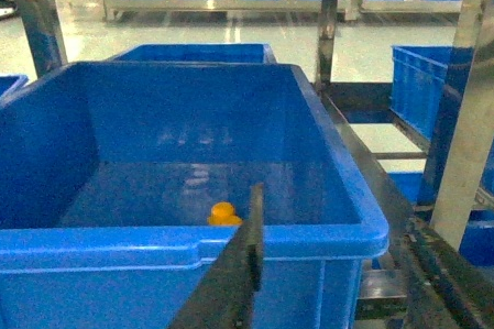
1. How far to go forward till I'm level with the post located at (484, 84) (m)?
0.239 m
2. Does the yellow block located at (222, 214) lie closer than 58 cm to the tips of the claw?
yes
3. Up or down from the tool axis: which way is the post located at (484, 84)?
down
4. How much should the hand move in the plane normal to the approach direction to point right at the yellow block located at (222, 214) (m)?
0.080 m to the left / 0.253 m down
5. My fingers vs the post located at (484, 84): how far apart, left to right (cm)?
14.5 cm to the right
